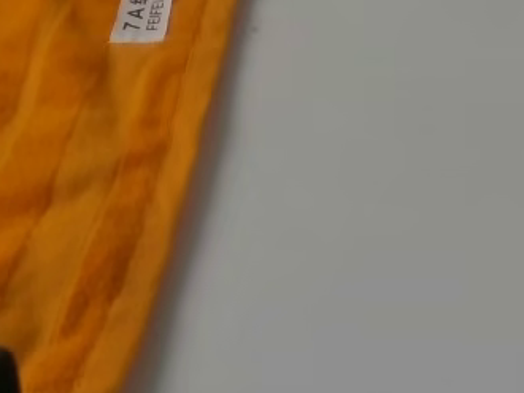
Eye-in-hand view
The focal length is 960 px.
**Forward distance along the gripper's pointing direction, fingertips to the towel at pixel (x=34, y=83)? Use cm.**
approximately 36.5 cm

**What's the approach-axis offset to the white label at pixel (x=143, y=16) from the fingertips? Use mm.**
approximately 410 mm

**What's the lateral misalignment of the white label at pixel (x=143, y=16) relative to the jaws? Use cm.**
left by 11.1 cm

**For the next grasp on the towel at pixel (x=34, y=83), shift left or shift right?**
left

